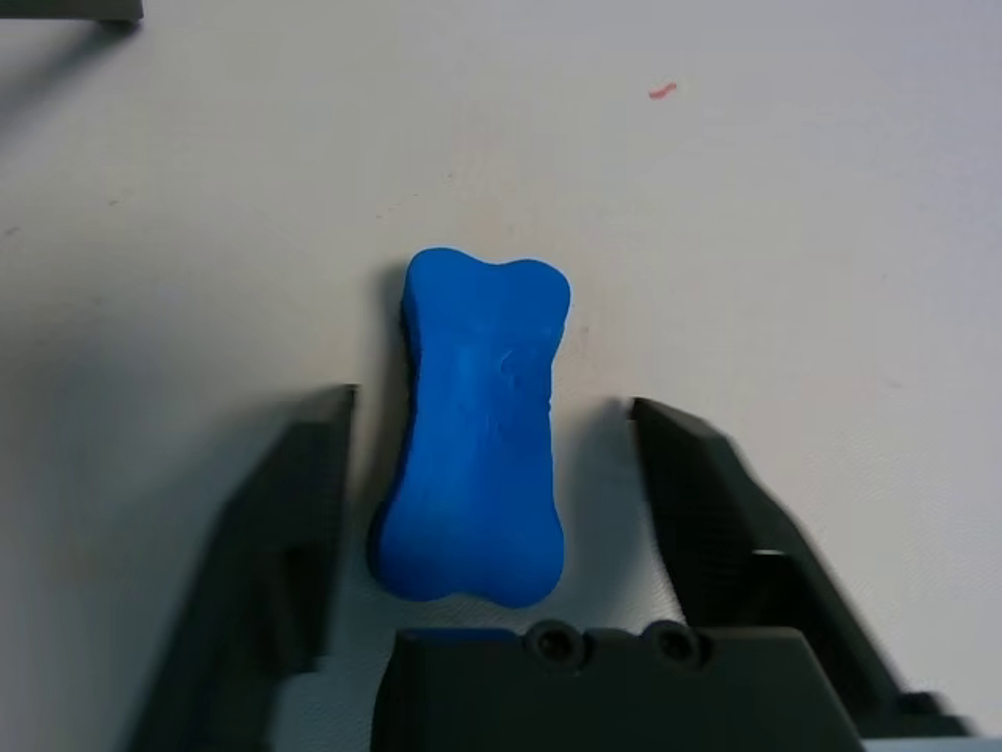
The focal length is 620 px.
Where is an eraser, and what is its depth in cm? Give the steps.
Location: (478, 433)
Edge pixels: (463, 594), (485, 261)
Size in pixels = √((485 − 463)² + (594 − 261)²) = 334 px
True size ≈ 7.0 cm
Depth = focal length × true size / size in pixels = 620 × 7.0 / 334 = 13.0 cm
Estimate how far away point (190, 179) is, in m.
0.144
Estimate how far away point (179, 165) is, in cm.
14.4
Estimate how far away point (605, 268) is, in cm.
15.3
